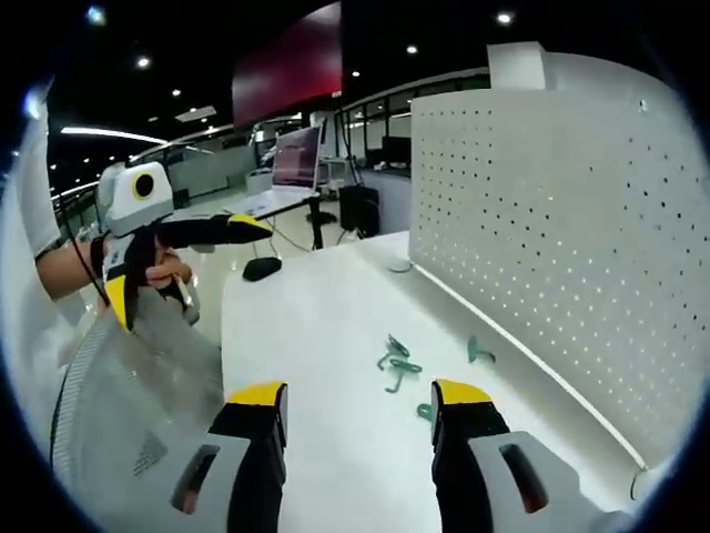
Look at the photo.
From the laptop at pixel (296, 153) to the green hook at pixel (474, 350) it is 32.3 inches.
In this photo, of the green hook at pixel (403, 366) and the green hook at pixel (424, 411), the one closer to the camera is the green hook at pixel (424, 411).
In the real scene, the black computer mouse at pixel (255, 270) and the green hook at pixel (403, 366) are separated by 15.1 inches, point to point.
